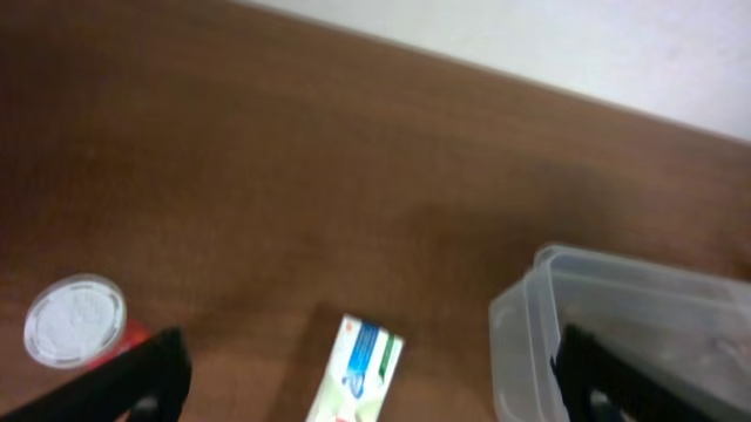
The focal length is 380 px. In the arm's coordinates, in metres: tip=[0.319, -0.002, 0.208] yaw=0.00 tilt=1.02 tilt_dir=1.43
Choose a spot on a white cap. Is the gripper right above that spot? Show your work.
White cap: at (74, 328)
Going straight down, the gripper lands at: (303, 409)
Offset right in the image ~ -0.106 m
Offset up in the image ~ 0.018 m
Image right, in the arm's axes = (cos(yaw), sin(yaw)) = (cos(0.00), sin(0.00)) = (1.000, 0.000)
Image up, in the arm's axes = (-sin(yaw), cos(yaw)) = (0.000, 1.000)
Move = offset right * image right + offset up * image up = -0.106 * (1.000, 0.000) + 0.018 * (0.000, 1.000) = (-0.106, 0.018) m
Goal = tip + move = (0.319, -0.002) + (-0.106, 0.018) = (0.213, 0.016) m
Length of the move = sqrt((-0.106)**2 + 0.018**2) = 0.108 m
Lined up (within 0.02 m)? 0.108 >= 0.02, so no
